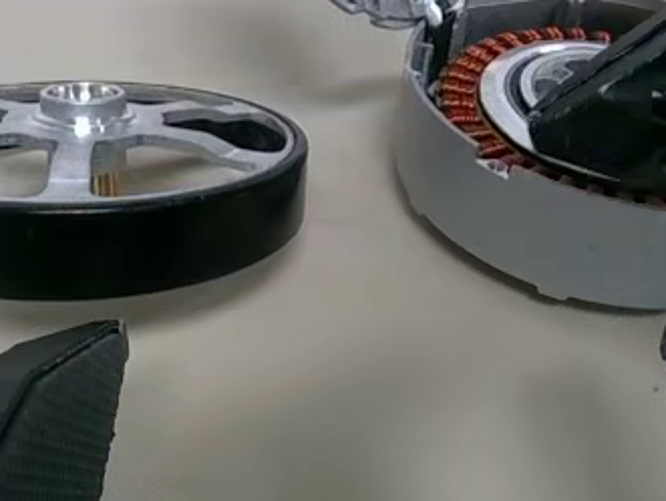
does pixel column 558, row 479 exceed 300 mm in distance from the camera no
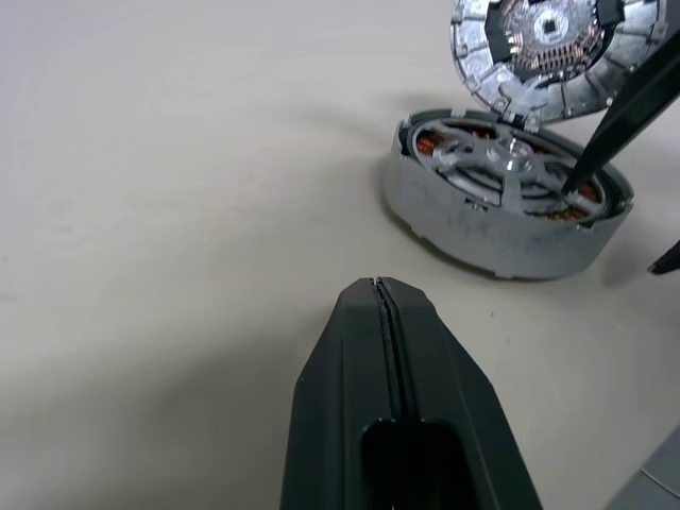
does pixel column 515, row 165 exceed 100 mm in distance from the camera yes
